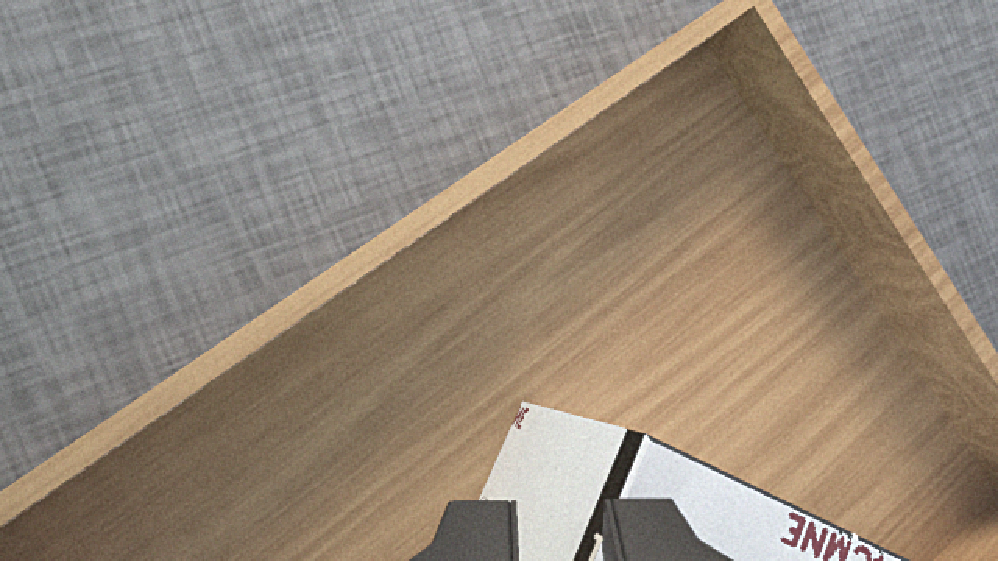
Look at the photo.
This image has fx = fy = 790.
### Forward distance along the tool axis, fingertips to the spot at pixel 942,363? Round it. Reply in plain English.
Roughly 10 cm ahead of the tips.

### Tell me the along-axis distance from the gripper's tips to the tray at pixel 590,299. Round it. Reply in plain English.
9 cm in the pointing direction.

### Can you tell me the distance from the gripper's fingers to the spot at pixel 111,371? Round it. Reply in plain English.
That's about 12 cm.

### Tell me whether the tray is left or right of the end effector. Reply in plain English.
Should be right.

### To center the gripper's aim on the spot at pixel 116,67, which vertical direction in the camera picture? Reply in plain English.
Head up to aim at the spot at pixel 116,67.

### Relative to the gripper, is the spot at pixel 942,363 on the left?
No

